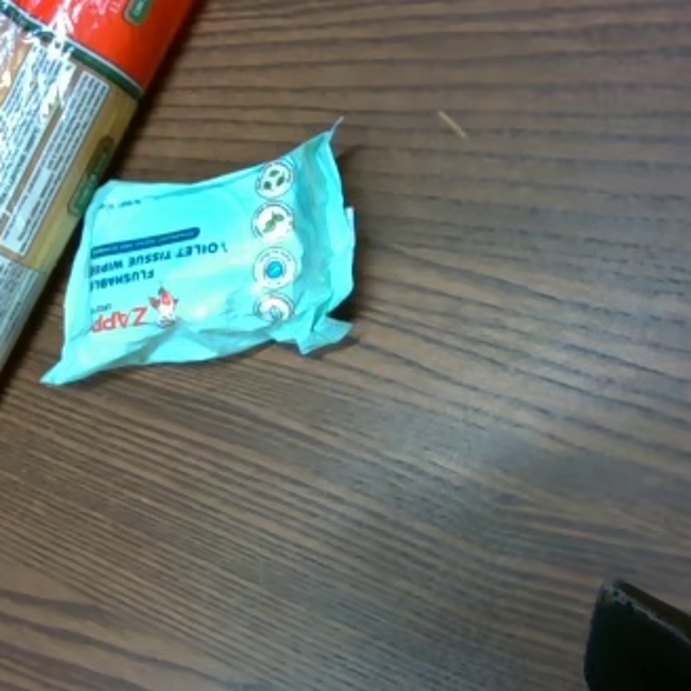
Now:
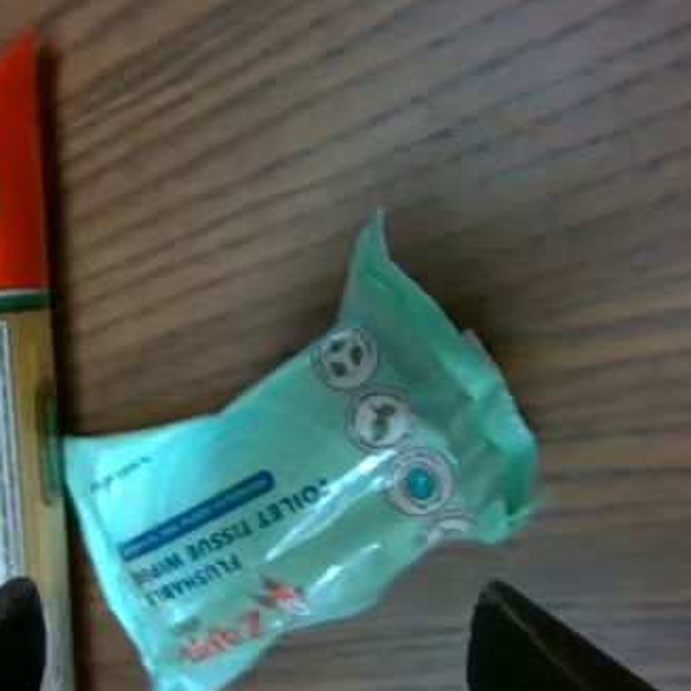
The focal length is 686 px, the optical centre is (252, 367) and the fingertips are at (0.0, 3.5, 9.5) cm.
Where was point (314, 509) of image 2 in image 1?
[209, 257]
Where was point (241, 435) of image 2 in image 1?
[198, 204]
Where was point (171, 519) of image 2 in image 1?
[132, 240]
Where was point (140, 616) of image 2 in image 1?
[80, 296]
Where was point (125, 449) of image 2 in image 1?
[130, 189]
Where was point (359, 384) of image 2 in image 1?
[272, 197]
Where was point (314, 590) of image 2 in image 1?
[183, 305]
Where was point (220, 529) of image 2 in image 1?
[154, 252]
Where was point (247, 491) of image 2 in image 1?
[182, 236]
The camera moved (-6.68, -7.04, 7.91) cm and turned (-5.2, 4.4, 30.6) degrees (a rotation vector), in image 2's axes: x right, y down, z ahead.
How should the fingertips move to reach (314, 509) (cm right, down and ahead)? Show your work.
In image 1: (209, 257)
Lens distortion: small
Without the rotation = (209, 257) rotated by (5.2, -4.4, -30.6) degrees = (89, 246)
Shift in y = 246 − 509 = -263 px
Pixels from centre = 246 − 367 = -121 px
Depth = (focal length × move down − pixels from centre × move ahead) / shift = (686 × (-7.04) − (-121) × 7.91) / (-263) = (-4829.44 − (-957.11)) / (-263) = -3872.33 / (-263) = 14.7 cm
Right of the camera = (x − centre x) × depth / focal length = (314 − 252) × 14.7 / 686 = 1.3 cm
Down from the camera = (y − centre y) × depth / focal length = (509 − 367) × 14.7 / 686 = 3.0 cm
From the fingertips = (right, down, depth) − fingertips = (1.3, 3.0, 14.7) − (0.0, 3.5, 9.5) = (1.3, -0.5, 5.2) cm
Is that point where the fingertips would close? no
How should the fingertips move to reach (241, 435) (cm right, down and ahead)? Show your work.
In image 1: (198, 204)
Lens distortion: small
Without the rotation = (198, 204) rotated by (5.2, -4.4, -30.6) degrees = (50, 204)
Shift in y = 204 − 435 = -231 px
Pixels from centre = 204 − 367 = -163 px
Depth = (focal length × move down − pixels from centre × move ahead) / shift = (686 × (-7.04) − (-163) × 7.91) / (-231) = (-4829.44 − (-1289.33)) / (-231) = -3540.11 / (-231) = 15.3 cm
Right of the camera = (x − centre x) × depth / focal length = (241 − 252) × 15.3 / 686 = -0.2 cm
Down from the camera = (y − centre y) × depth / focal length = (435 − 367) × 15.3 / 686 = 1.5 cm
From the fingertips = (right, down, depth) − fingertips = (-0.2, 1.5, 15.3) − (0.0, 3.5, 9.5) = (-0.2, -2.0, 5.8) cm
Is that point where the fingertips would close? no
